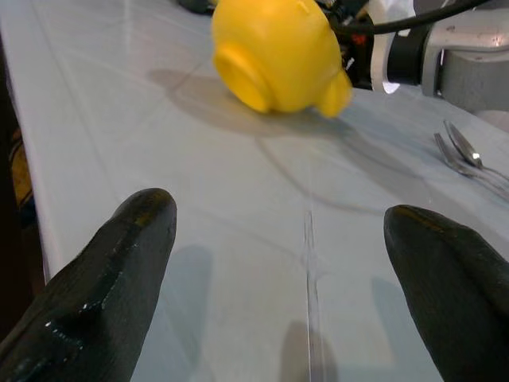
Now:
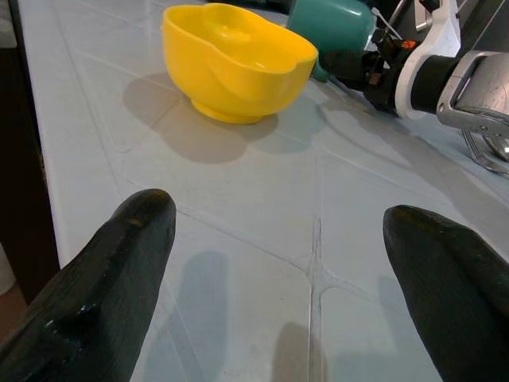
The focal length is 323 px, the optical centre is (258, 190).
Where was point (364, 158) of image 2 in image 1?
[348, 158]
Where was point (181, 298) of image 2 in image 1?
[177, 282]
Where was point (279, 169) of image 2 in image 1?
[268, 164]
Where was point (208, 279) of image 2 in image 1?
[204, 264]
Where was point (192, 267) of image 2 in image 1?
[186, 252]
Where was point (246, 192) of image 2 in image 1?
[237, 183]
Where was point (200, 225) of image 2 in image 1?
[193, 213]
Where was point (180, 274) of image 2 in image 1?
[174, 258]
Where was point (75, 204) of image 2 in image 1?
[61, 189]
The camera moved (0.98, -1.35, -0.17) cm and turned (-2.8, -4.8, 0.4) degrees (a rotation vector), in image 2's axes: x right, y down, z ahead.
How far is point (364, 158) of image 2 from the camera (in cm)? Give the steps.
Same point in image 1: (348, 158)
Lens distortion: small
With the camera's turn undone = (348, 158) rotated by (2.8, 4.8, -0.4) degrees = (378, 140)
Parallax in y = 140 - 158 = -18 px
Pixels from centre = 140 - 190 = -50 px
Depth = (focal length × move down - pixels from centre × move ahead) / parallax = (323 × (-1.35) - (-50) × (-0.17)) / (-18) = (-436.05 - 8.5) / (-18) = -444.55 / (-18) = 24.7 cm
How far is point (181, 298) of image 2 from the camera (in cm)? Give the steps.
Same point in image 1: (177, 282)
Lens distortion: small
With the camera's turn undone = (177, 282) rotated by (2.8, 4.8, -0.4) degrees = (207, 264)
Parallax in y = 264 - 298 = -34 px
Pixels from centre = 264 - 190 = 74 px
Depth = (focal length × move down - pixels from centre × move ahead) / parallax = (323 × (-1.35) - 74 × (-0.17)) / (-34) = (-436.05 - (-12.58)) / (-34) = -423.47 / (-34) = 12.5 cm
